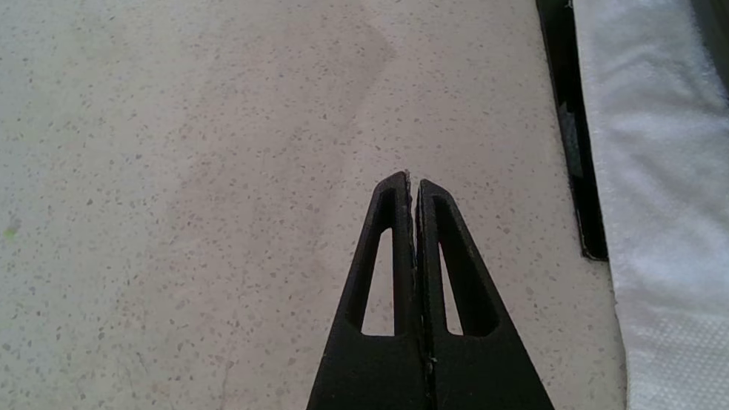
How far off is the white towel @ (671, 184) from whoever took this picture? (in cm)
28.7 cm
Estimate the distance from the camera to the point at (489, 26). (in cm)
35.6 cm
How far is the white towel @ (671, 184) from the point at (489, 26)? (in cm)
16.6 cm
Let me know the depth of the point at (607, 371). (in cm)
24.1 cm
